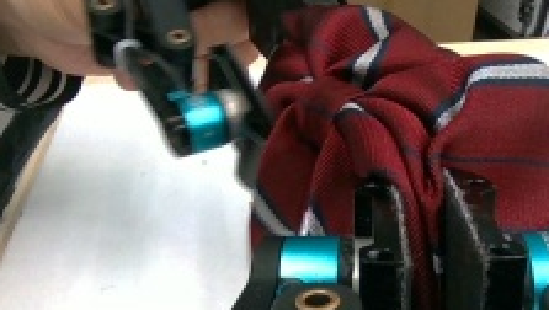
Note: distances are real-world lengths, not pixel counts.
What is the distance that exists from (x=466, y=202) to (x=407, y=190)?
0.43 inches

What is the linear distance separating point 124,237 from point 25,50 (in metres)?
0.12

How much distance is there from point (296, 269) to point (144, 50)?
0.332ft

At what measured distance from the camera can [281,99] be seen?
0.14 m

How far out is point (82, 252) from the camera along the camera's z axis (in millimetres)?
336

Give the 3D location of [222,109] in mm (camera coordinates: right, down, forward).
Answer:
(-13, -12, 150)

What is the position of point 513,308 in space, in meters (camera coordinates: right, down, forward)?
(0.034, 0.022, 0.071)

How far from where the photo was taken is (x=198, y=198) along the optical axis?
14.69 inches

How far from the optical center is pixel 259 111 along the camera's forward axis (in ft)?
0.48

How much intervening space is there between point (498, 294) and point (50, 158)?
411mm

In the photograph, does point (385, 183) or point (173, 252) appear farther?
point (173, 252)

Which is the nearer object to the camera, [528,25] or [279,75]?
[279,75]

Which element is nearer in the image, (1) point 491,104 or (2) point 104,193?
(1) point 491,104

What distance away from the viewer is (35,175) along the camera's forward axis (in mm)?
413

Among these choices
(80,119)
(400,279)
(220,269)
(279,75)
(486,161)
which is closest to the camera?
(400,279)

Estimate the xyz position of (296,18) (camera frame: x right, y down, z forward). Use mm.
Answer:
(7, -38, 155)

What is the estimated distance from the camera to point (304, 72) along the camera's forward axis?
5.22 inches

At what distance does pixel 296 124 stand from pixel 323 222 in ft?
0.07

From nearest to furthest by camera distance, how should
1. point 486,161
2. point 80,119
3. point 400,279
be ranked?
point 400,279
point 486,161
point 80,119

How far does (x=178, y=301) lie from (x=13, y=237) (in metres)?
0.13

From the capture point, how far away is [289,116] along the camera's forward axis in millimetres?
115

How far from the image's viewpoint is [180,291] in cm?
29.9

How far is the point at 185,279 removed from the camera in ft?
1.01
